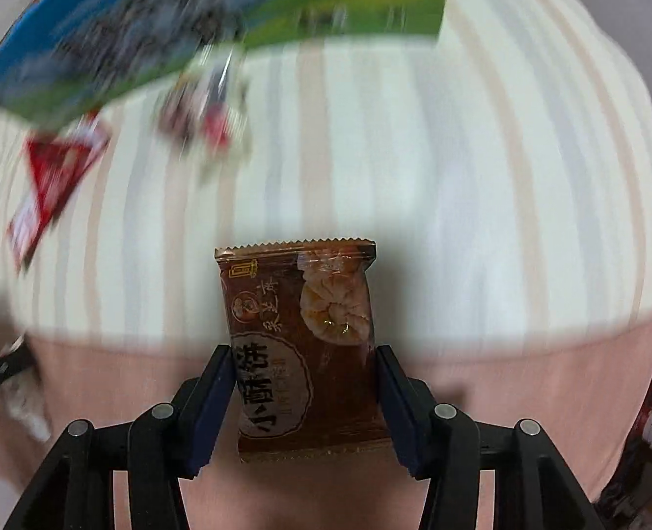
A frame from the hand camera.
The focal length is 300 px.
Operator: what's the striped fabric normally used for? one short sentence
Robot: It's normally used to cover a surface such as a bed or table.
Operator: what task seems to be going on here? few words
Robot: picking up a packaged snack
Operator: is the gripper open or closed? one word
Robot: Open
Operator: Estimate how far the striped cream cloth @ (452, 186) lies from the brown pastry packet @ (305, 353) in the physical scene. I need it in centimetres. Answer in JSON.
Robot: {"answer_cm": 10}
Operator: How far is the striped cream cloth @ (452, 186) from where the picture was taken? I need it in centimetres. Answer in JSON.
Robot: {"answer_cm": 13}
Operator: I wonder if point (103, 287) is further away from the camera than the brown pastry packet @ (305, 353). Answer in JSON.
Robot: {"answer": true}
